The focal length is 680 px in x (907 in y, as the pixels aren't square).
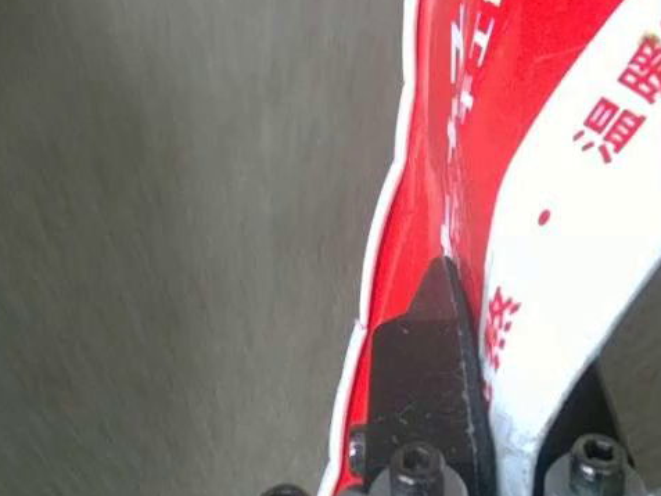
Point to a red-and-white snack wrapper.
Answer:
(559, 112)

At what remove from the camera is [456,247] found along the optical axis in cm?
13.3

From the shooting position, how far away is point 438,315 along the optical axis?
12.7 centimetres

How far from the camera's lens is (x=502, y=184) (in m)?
0.116

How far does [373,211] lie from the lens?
180 millimetres

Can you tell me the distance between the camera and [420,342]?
4.81 inches

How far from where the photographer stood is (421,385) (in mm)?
115

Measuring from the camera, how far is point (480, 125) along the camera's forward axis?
124 millimetres
